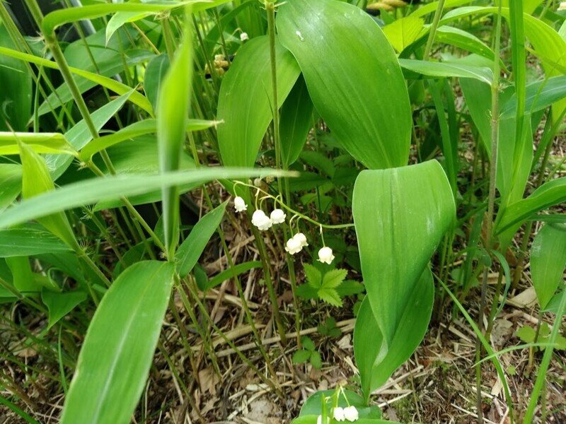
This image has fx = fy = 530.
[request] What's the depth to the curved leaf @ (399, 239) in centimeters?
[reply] 32.0 cm
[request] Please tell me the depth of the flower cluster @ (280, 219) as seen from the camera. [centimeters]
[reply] 36.9 cm
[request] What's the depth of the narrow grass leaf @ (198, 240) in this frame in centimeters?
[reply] 37.2 cm
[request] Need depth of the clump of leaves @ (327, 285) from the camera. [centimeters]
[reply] 44.1 cm
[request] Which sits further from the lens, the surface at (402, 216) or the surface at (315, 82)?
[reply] the surface at (315, 82)
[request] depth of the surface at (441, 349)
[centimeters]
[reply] 48.8 cm
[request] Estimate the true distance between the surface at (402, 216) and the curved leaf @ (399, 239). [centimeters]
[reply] 1.5 cm
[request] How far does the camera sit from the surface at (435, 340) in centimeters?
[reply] 49.7 cm
